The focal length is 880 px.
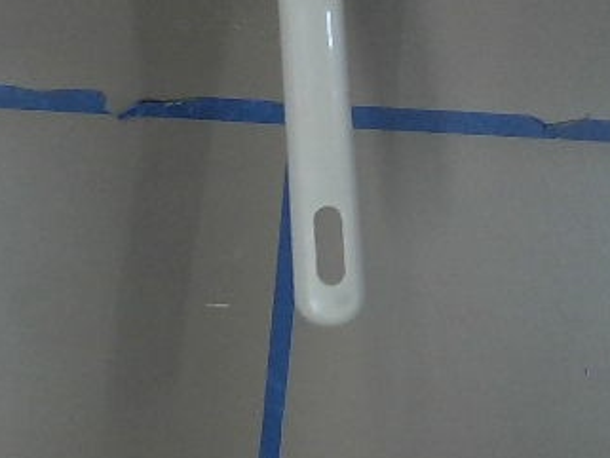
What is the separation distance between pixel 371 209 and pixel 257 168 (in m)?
0.056

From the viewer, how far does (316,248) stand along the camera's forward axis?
31.5cm

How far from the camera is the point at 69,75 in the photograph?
36.4 cm

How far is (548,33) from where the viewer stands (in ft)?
1.288

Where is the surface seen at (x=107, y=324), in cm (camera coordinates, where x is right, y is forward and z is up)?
(-9.0, 39.6, -4.4)

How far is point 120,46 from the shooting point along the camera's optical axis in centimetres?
36.4

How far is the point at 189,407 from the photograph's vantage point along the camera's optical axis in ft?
1.357

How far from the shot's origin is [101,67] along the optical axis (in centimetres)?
36.5

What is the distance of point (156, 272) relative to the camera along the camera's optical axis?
393 mm

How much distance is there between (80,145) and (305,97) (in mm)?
113

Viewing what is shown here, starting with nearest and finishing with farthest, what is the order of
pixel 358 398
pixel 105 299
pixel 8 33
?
pixel 8 33 → pixel 105 299 → pixel 358 398

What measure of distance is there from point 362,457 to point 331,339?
65mm

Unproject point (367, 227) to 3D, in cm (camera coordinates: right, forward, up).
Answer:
(2.8, 40.4, 0.1)

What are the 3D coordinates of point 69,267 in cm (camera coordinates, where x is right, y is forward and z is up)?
(-10.6, 38.6, -1.7)

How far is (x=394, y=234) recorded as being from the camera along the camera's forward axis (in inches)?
16.01

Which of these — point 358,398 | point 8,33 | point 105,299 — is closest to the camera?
point 8,33

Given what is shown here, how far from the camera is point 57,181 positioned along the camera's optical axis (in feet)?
1.230

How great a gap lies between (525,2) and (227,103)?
0.443 feet

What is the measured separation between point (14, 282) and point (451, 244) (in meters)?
0.200

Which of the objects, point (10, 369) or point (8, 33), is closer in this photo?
point (8, 33)

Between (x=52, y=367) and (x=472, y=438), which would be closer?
(x=52, y=367)

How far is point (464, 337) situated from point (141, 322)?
153mm

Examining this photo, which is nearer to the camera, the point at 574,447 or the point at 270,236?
the point at 270,236
